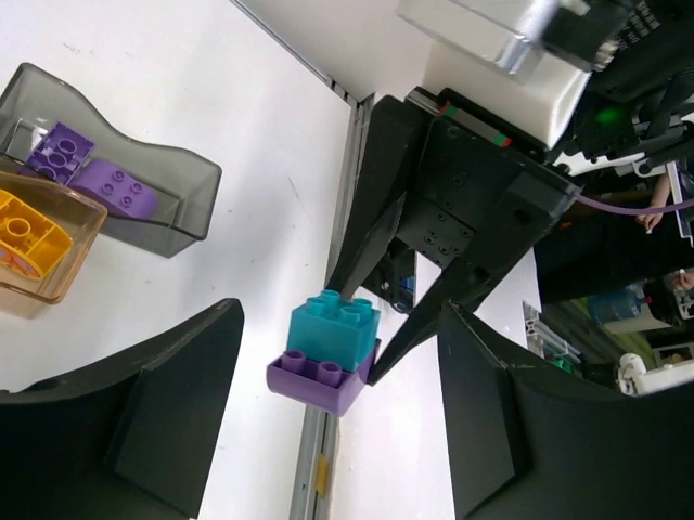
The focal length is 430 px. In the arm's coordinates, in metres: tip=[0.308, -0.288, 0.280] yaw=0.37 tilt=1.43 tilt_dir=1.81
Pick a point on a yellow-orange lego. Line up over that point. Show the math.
Yellow-orange lego: pixel (35, 243)
Where the gripper would land: (107, 405)
Error right in the image ≈ -0.083 m
Error up in the image ≈ 0.091 m
Image right, in the arm's axes = (cos(yaw), sin(yaw)) = (cos(0.37), sin(0.37)) = (0.932, 0.362)
Image up, in the arm's axes = (-sin(yaw), cos(yaw)) = (-0.362, 0.932)
Move = error right · image right + error up · image up = -0.083 · (0.932, 0.362) + 0.091 · (-0.362, 0.932) = (-0.110, 0.055) m
New position = tip + move = (0.308, -0.288) + (-0.110, 0.055) = (0.198, -0.233) m
Distance to move = √((-0.110)² + 0.055²) = 0.123 m
Lined up already (within 0.02 m)? 0.123 ≥ 0.02, so no
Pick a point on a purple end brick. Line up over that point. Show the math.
Purple end brick: pixel (301, 387)
Where the gripper would land: (107, 405)
Error right in the image ≈ 0.012 m
Error up in the image ≈ -0.020 m, ignoring height (the point only appears above the landing spot because of the viewpoint)
Image right, in the arm's axes = (cos(yaw), sin(yaw)) = (cos(0.37), sin(0.37)) = (0.932, 0.362)
Image up, in the arm's axes = (-sin(yaw), cos(yaw)) = (-0.362, 0.932)
Move = error right · image right + error up · image up = 0.012 · (0.932, 0.362) + (-0.020) · (-0.362, 0.932) = (0.018, -0.014) m
New position = tip + move = (0.308, -0.288) + (0.018, -0.014) = (0.326, -0.302) m
Distance to move = √(0.018² + (-0.014)²) = 0.023 m
Lined up already (within 0.02 m)? 0.023 ≥ 0.02, so no
